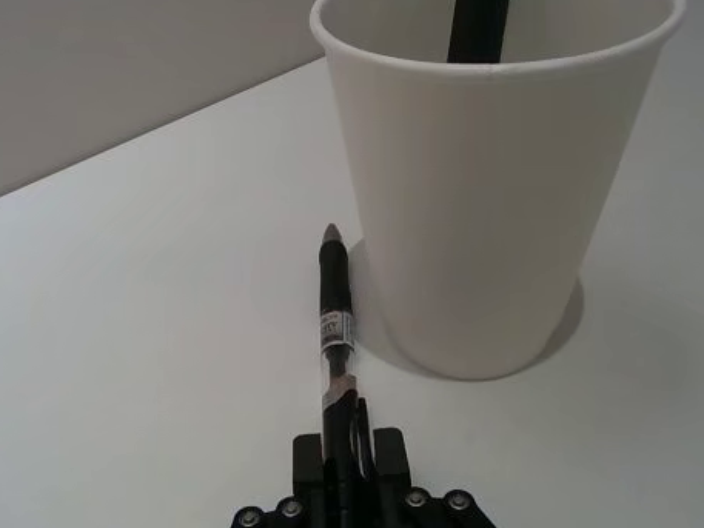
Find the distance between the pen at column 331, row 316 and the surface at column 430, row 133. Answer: 10.1 cm
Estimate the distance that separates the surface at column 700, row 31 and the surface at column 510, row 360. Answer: 33.2 cm
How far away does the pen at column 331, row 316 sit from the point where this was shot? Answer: 22.0 cm
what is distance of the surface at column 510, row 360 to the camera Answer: 19.4 cm
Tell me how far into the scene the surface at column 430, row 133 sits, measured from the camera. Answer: 13.4 cm
